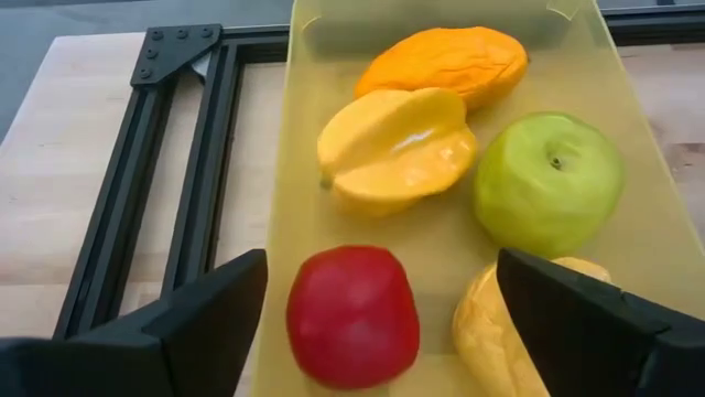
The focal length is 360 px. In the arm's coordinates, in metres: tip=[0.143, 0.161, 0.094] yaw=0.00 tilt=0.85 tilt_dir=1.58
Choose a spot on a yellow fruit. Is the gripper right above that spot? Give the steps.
Yellow fruit: pixel (496, 331)
Where the gripper would land: (380, 304)
Gap right in the picture ~ 0.049 m
Gap up in the picture ~ -0.012 m
Picture right, in the arm's axes = (cos(yaw), sin(yaw)) = (cos(0.00), sin(0.00)) = (1.000, 0.000)
Picture up, in the arm's axes = (-sin(yaw), cos(yaw)) = (0.000, 1.000)
Move = gap right * picture right + gap up * picture up = 0.049 * (1.000, 0.000) + (-0.012) * (0.000, 1.000) = (0.049, -0.012) m
New position = tip + move = (0.143, 0.161) + (0.049, -0.012) = (0.192, 0.149) m
Length of the move = sqrt(0.049**2 + (-0.012)**2) = 0.050 m
Lined up (within 0.02 m)? 0.050 >= 0.02, so no
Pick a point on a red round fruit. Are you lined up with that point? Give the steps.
Red round fruit: pixel (353, 314)
Where the gripper would land: (380, 304)
Gap right in the picture ~ -0.012 m
Gap up in the picture ~ -0.005 m
Picture right, in the arm's axes = (cos(yaw), sin(yaw)) = (cos(0.00), sin(0.00)) = (1.000, 0.000)
Picture up, in the arm's axes = (-sin(yaw), cos(yaw)) = (0.000, 1.000)
Move = gap right * picture right + gap up * picture up = -0.012 * (1.000, 0.000) + (-0.005) * (0.000, 1.000) = (-0.012, -0.005) m
New position = tip + move = (0.143, 0.161) + (-0.012, -0.005) = (0.131, 0.156) m
Length of the move = sqrt((-0.012)**2 + (-0.005)**2) = 0.013 m
Lined up (within 0.02 m)? 0.013 < 0.02, so yes
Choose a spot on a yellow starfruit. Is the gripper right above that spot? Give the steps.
Yellow starfruit: pixel (397, 149)
Where the gripper would land: (380, 304)
Gap right in the picture ~ 0.012 m
Gap up in the picture ~ 0.085 m
Picture right, in the arm's axes = (cos(yaw), sin(yaw)) = (cos(0.00), sin(0.00)) = (1.000, 0.000)
Picture up, in the arm's axes = (-sin(yaw), cos(yaw)) = (0.000, 1.000)
Move = gap right * picture right + gap up * picture up = 0.012 * (1.000, 0.000) + 0.085 * (0.000, 1.000) = (0.012, 0.085) m
New position = tip + move = (0.143, 0.161) + (0.012, 0.085) = (0.155, 0.246) m
Length of the move = sqrt(0.012**2 + 0.085**2) = 0.086 m
Lined up (within 0.02 m)? 0.086 >= 0.02, so no
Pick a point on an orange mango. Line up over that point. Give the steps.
Orange mango: pixel (446, 61)
Where the gripper would land: (380, 304)
Gap right in the picture ~ 0.046 m
Gap up in the picture ~ 0.148 m
Picture right, in the arm's axes = (cos(yaw), sin(yaw)) = (cos(0.00), sin(0.00)) = (1.000, 0.000)
Picture up, in the arm's axes = (-sin(yaw), cos(yaw)) = (0.000, 1.000)
Move = gap right * picture right + gap up * picture up = 0.046 * (1.000, 0.000) + 0.148 * (0.000, 1.000) = (0.046, 0.148) m
New position = tip + move = (0.143, 0.161) + (0.046, 0.148) = (0.189, 0.309) m
Length of the move = sqrt(0.046**2 + 0.148**2) = 0.155 m
Lined up to begin with (within 0.02 m)? 0.155 >= 0.02, so no
